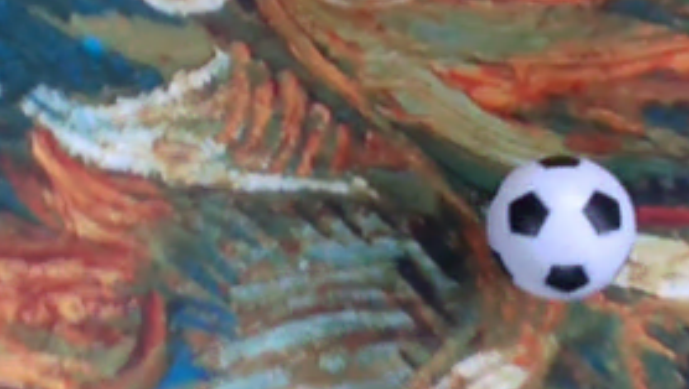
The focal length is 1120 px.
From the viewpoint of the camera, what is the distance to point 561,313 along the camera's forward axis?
0.300 metres

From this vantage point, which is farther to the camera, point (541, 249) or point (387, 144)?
point (387, 144)

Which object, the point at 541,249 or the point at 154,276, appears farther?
the point at 154,276

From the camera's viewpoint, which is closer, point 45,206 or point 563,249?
point 563,249

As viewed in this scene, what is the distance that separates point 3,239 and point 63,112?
0.118ft

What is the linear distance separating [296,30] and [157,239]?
0.212ft

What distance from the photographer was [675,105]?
0.294 m

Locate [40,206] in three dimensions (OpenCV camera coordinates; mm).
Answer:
(-78, 3, 285)

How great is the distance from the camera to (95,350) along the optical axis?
0.956 ft

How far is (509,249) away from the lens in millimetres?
271

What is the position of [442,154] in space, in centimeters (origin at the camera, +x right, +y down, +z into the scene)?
(2.5, -1.0, 29.2)

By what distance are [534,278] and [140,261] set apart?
100mm

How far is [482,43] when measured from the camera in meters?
0.288

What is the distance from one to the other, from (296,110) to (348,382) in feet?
0.241

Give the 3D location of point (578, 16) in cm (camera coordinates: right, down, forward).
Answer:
(6.0, -4.6, 28.9)

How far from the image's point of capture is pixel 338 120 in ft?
0.945

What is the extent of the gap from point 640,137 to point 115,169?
0.137 meters

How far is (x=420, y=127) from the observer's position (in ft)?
0.952

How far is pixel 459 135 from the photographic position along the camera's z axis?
291 millimetres

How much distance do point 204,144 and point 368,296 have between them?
0.192 feet

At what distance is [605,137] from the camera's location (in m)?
0.294
